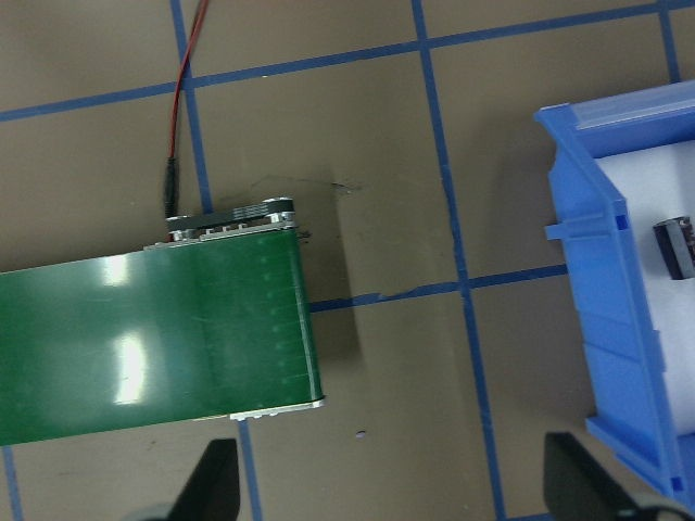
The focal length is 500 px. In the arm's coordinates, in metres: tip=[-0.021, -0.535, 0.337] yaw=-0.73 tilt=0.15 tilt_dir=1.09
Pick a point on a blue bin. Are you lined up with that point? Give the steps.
Blue bin: pixel (633, 420)
Where the gripper would land: (377, 337)
Gap right in the image ≈ 0.207 m
Gap up in the image ≈ -0.063 m
Image right, in the arm's axes = (cos(yaw), sin(yaw)) = (cos(-0.73), sin(-0.73)) = (0.745, -0.667)
Image up, in the arm's axes = (-sin(yaw), cos(yaw)) = (0.667, 0.745)
Move = gap right × image right + gap up × image up = 0.207 × (0.745, -0.667) + (-0.063) × (0.667, 0.745) = (0.112, -0.185) m
Goal = tip + move = (-0.021, -0.535) + (0.112, -0.185) = (0.091, -0.720) m
Distance to move = √(0.112² + (-0.185)²) = 0.216 m
Lined up (within 0.02 m)? 0.216 ≥ 0.02, so no
